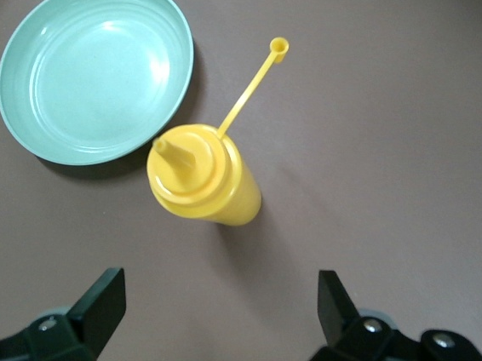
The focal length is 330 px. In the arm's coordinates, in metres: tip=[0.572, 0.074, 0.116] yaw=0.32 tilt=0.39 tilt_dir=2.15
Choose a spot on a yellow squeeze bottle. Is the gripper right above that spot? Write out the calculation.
Yellow squeeze bottle: pixel (202, 180)
Where the gripper would land: (248, 264)
Offset right in the picture ≈ -0.005 m
Offset up in the picture ≈ 0.044 m
Picture right, in the arm's axes = (cos(yaw), sin(yaw)) = (cos(0.32), sin(0.32)) = (0.949, 0.315)
Picture up, in the arm's axes = (-sin(yaw), cos(yaw)) = (-0.315, 0.949)
Move = offset right × picture right + offset up × picture up = -0.005 × (0.949, 0.315) + 0.044 × (-0.315, 0.949) = (-0.019, 0.040) m
Goal = tip + move = (0.572, 0.074) + (-0.019, 0.040) = (0.553, 0.114) m
Distance to move = √((-0.019)² + 0.040²) = 0.044 m
Lined up (within 0.02 m)? 0.044 ≥ 0.02, so no
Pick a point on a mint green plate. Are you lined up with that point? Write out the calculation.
Mint green plate: pixel (95, 67)
Where the gripper would land: (248, 264)
Offset right in the picture ≈ -0.153 m
Offset up in the picture ≈ 0.195 m
Picture right, in the arm's axes = (cos(yaw), sin(yaw)) = (cos(0.32), sin(0.32)) = (0.949, 0.315)
Picture up, in the arm's axes = (-sin(yaw), cos(yaw)) = (-0.315, 0.949)
Move = offset right × picture right + offset up × picture up = -0.153 × (0.949, 0.315) + 0.195 × (-0.315, 0.949) = (-0.207, 0.137) m
Goal = tip + move = (0.572, 0.074) + (-0.207, 0.137) = (0.365, 0.211) m
Distance to move = √((-0.207)² + 0.137²) = 0.248 m
Lined up (within 0.02 m)? 0.248 ≥ 0.02, so no
